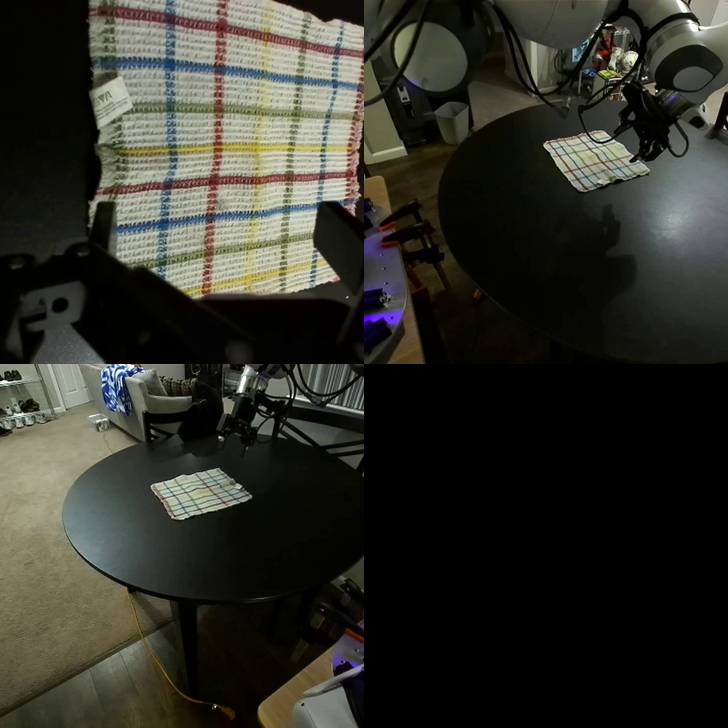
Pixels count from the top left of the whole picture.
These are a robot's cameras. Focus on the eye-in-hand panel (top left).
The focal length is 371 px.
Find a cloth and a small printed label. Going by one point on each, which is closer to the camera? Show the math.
Cloth: at (238, 151), depth: about 28.9 cm
Small printed label: at (111, 101), depth: about 23.1 cm
Compare the depths: 23.1 < 28.9
Closer to the camera: small printed label
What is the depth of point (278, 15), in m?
0.29
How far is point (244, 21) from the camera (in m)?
0.28
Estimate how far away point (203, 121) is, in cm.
27.2
